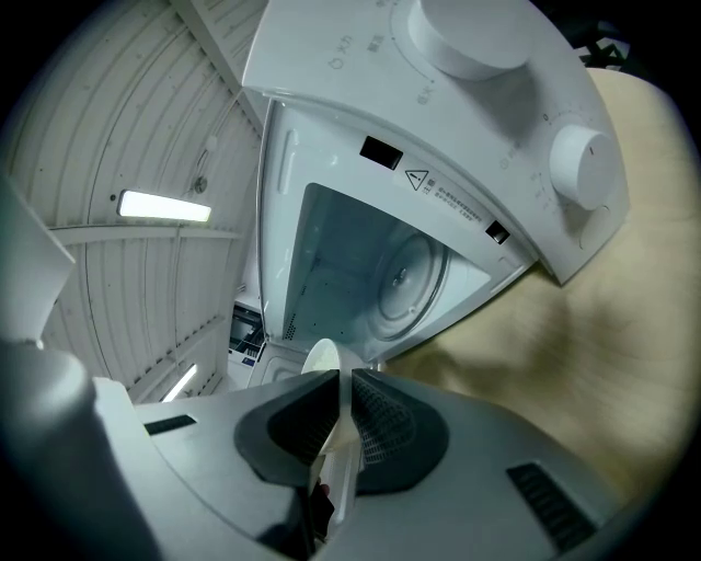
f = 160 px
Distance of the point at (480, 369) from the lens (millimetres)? I'd say 150mm.
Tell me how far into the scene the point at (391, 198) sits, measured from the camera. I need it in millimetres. It's 99mm away.
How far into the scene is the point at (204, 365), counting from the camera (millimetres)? Estimated at 2772mm.
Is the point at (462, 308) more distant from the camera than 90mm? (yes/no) Yes
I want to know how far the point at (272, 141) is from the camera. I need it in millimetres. Estimated at 77mm.
